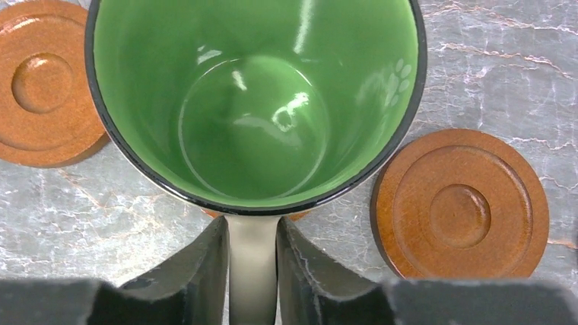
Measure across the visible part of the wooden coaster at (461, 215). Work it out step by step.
True span ≈ 11.0 cm
Opposite edges: (372, 203), (547, 203)
Apparent span = 547 - 372 = 175 px
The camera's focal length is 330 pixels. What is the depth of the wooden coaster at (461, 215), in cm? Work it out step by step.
Depth = focal length * true span / apparent span = 330 * 11.0 / 175 = 20.7 cm
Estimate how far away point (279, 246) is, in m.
0.114
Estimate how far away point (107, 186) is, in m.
0.213
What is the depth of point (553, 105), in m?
0.222
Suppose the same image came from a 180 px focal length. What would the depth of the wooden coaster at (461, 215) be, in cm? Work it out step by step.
Depth = focal length * true span / apparent span = 180 * 11.0 / 175 = 11.3 cm
